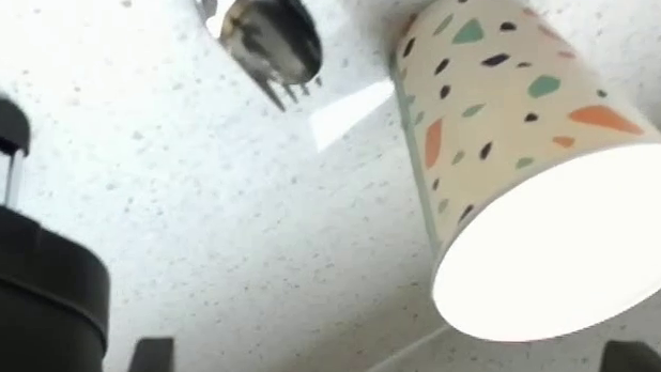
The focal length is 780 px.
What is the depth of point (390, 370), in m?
0.48
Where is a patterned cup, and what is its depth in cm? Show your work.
Pixel: (569, 203)
Edges: (434, 274), (603, 82)
Span in the image = √((603 - 434)² + (274 - 82)²) = 256 px
Actual span ≈ 7.8 cm
Depth = focal length · actual span / span in the image = 780 · 7.8 / 256 = 23.8 cm
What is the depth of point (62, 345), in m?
0.25
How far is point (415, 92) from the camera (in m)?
0.28
